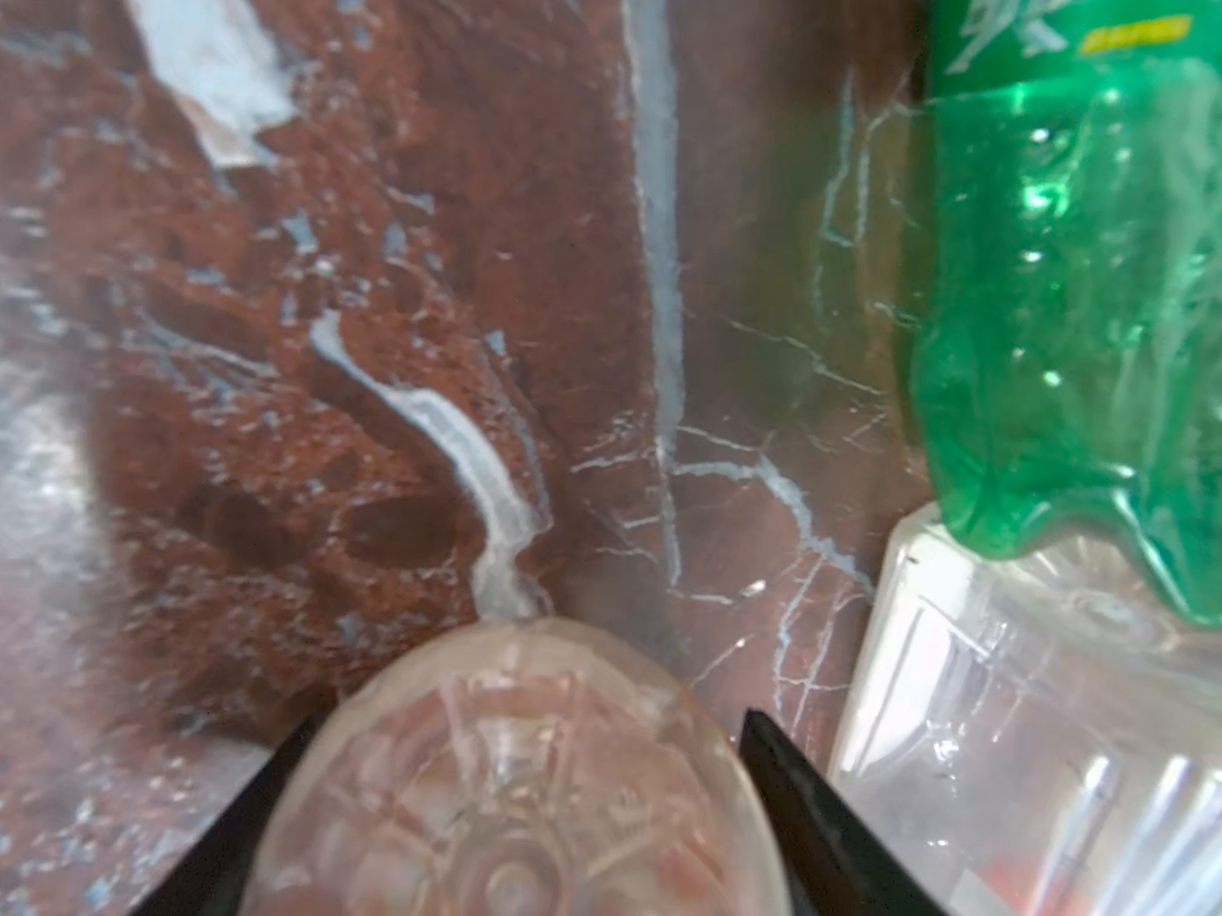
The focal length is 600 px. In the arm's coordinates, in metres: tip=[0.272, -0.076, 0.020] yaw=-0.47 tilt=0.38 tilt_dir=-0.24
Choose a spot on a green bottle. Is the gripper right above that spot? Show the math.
Green bottle: at (1158, 293)
Where the gripper would land: (501, 683)
Error right in the image: about 0.075 m
Error up in the image: about 0.067 m
Image right, in the arm's axes = (cos(yaw), sin(yaw)) = (cos(-0.47), sin(-0.47)) = (0.892, -0.453)
Image up, in the arm's axes = (-sin(yaw), cos(yaw)) = (0.453, 0.892)
Move = error right * image right + error up * image up = 0.075 * (0.892, -0.453) + 0.067 * (0.453, 0.892) = (0.097, 0.026) m
Target = tip + move = (0.272, -0.076) + (0.097, 0.026) = (0.369, -0.050) m
Length of the move = sqrt(0.097^2 + 0.026^2) = 0.100 m
Lined up (within 0.02 m)? 0.100 >= 0.02, so no
